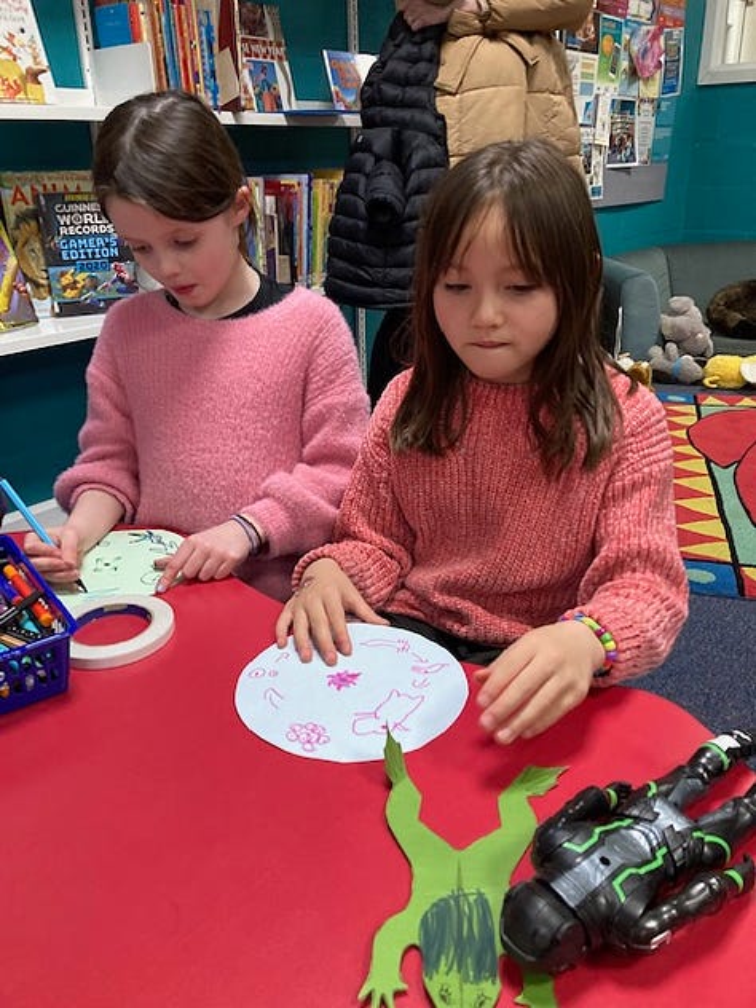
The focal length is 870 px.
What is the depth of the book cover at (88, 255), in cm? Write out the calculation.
Edges: (85, 193), (85, 314)
True span ≈ 26.3 cm
Apparent span = 314 - 193 = 121 px
Distance from the camera = focal length * true span / apparent span = 870 * 26.3 / 121 = 189.1 cm
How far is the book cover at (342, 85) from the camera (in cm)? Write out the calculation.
Edges: (338, 50), (351, 112)
True span ≈ 17.9 cm
Apparent span = sqrt((351 - 338)^2 + (112 - 50)^2) = 63 px
Distance from the camera = focal length * true span / apparent span = 870 * 17.9 / 63 = 247.2 cm
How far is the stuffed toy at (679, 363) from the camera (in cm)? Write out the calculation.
Edges: (650, 366), (702, 366)
True span ≈ 23.2 cm
Apparent span = 702 - 650 = 52 px
Distance from the camera = focal length * true span / apparent span = 870 * 23.2 / 52 = 388.2 cm
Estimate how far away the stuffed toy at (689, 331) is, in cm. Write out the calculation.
Edges: (673, 296), (705, 359)
True span ≈ 31.9 cm
Apparent span = sqrt((705 - 673)^2 + (359 - 296)^2) = 71 px
Distance from the camera = focal length * true span / apparent span = 870 * 31.9 / 71 = 390.9 cm
